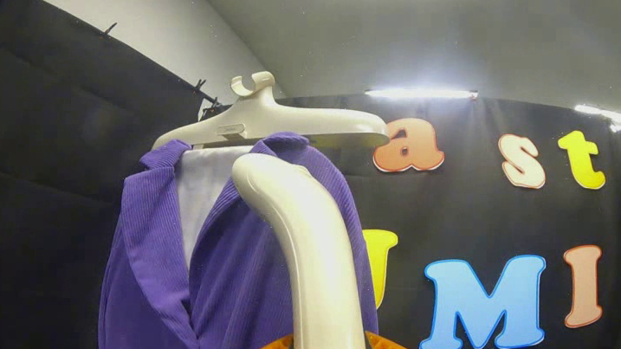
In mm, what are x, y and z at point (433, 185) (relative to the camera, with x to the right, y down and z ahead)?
(360, 30, 781)

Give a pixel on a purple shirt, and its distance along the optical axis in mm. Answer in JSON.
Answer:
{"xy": [156, 296], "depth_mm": 235}

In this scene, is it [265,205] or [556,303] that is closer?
[265,205]

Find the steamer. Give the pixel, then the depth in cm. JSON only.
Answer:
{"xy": [312, 305], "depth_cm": 10.8}

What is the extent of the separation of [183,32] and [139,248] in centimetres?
192.7

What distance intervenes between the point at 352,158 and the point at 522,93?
252.8 centimetres

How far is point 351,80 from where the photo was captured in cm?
280.0

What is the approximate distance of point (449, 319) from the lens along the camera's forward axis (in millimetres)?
549

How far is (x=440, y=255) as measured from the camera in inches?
25.87

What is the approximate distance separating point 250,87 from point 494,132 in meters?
0.808

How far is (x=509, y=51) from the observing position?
175.7cm

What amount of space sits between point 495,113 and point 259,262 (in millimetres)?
1008

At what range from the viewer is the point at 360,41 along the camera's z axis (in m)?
2.213

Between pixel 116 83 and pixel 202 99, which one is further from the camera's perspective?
pixel 202 99

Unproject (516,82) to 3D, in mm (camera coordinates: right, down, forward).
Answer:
(1936, -1117, 2084)

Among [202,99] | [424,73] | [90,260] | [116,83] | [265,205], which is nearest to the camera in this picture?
[265,205]

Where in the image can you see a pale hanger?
(277,121)

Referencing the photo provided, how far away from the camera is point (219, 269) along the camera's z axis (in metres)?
0.261

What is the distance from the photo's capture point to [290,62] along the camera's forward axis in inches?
104.87

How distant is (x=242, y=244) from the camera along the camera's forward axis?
26.6 cm
